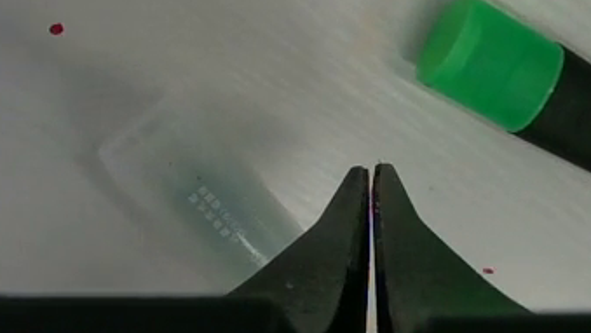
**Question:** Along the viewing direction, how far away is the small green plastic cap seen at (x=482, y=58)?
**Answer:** The depth is 17.2 cm.

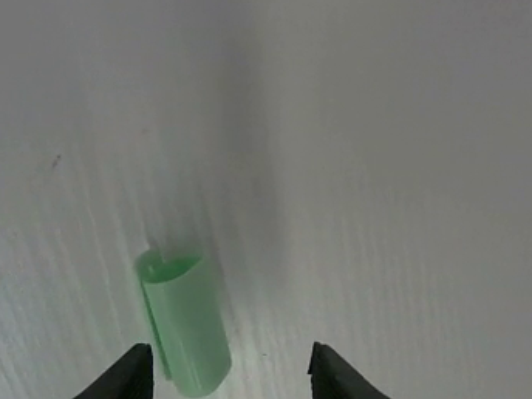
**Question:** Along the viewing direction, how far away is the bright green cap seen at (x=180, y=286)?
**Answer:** The depth is 18.3 cm.

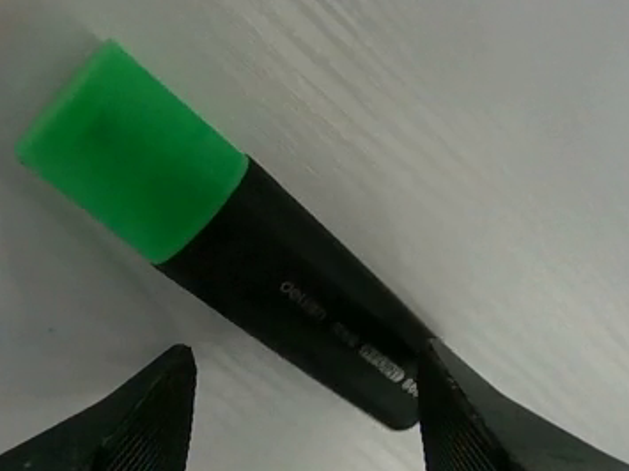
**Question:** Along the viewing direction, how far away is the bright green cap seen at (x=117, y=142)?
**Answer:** The depth is 11.7 cm.

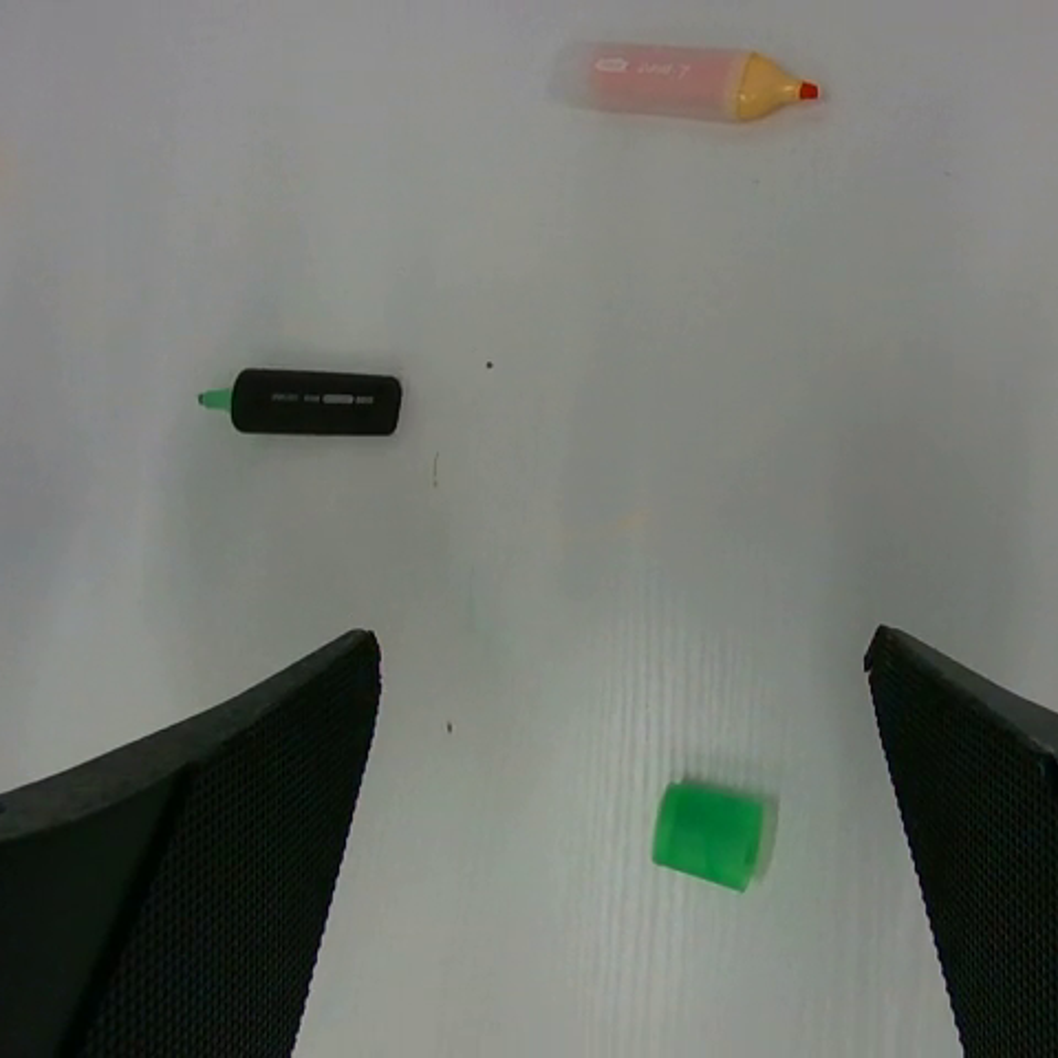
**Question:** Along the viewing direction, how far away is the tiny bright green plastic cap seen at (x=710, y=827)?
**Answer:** The depth is 26.6 cm.

